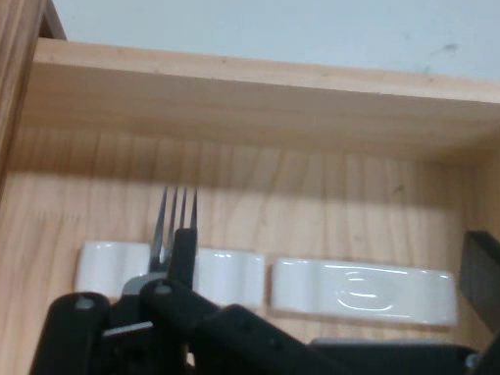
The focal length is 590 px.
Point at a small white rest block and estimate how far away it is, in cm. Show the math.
Location: (340, 289)
Opposite edges: (272, 284), (456, 298)
Apparent size = sqrt((456 - 272)^2 + (298 - 284)^2) = 185 px
True size: about 11.2 cm
Distance from the camera = focal length * true size / apparent size = 590 * 11.2 / 185 = 35.7 cm
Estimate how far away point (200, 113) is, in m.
0.367
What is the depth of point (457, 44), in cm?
46.8
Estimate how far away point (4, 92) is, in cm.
29.2
